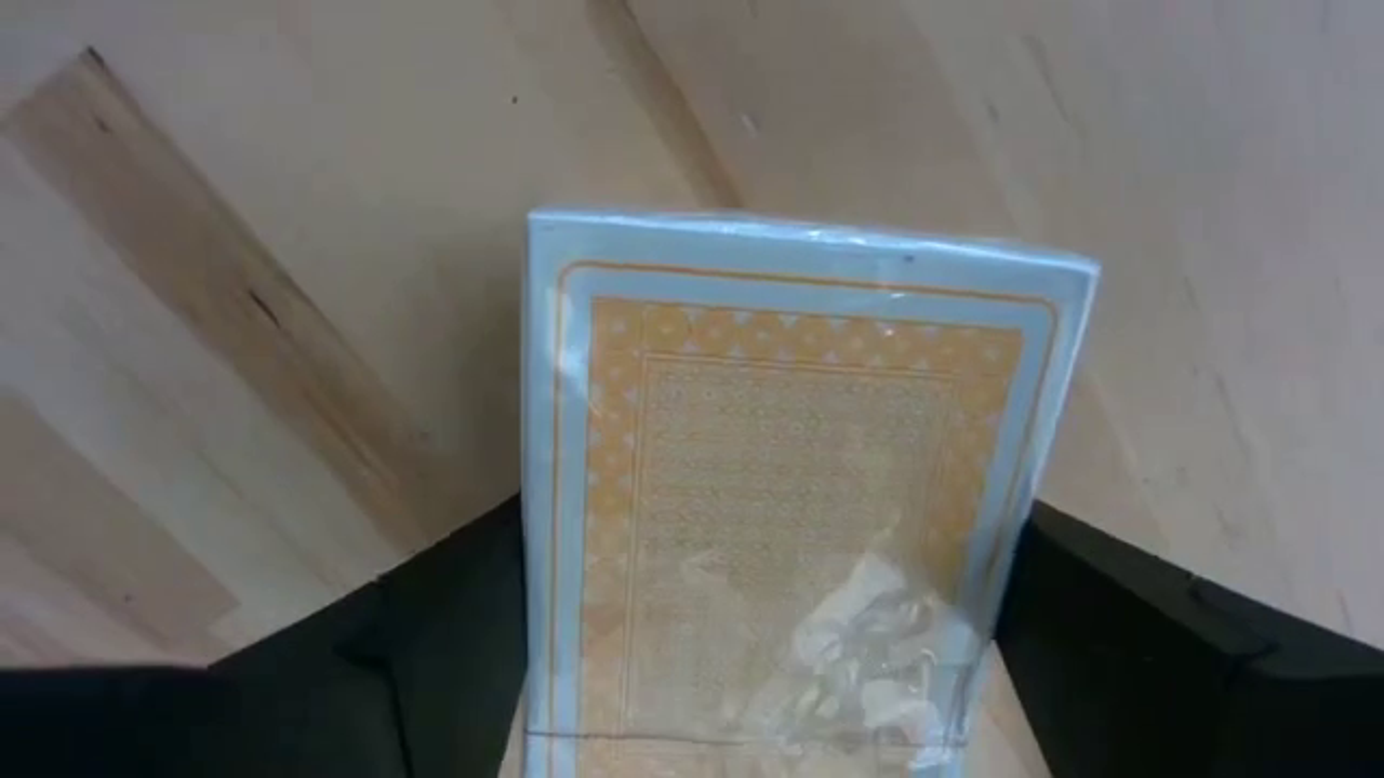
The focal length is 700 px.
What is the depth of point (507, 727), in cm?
8.7
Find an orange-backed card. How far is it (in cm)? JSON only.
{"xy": [794, 377], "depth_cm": 8.0}
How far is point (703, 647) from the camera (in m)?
0.092
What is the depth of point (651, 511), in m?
0.085
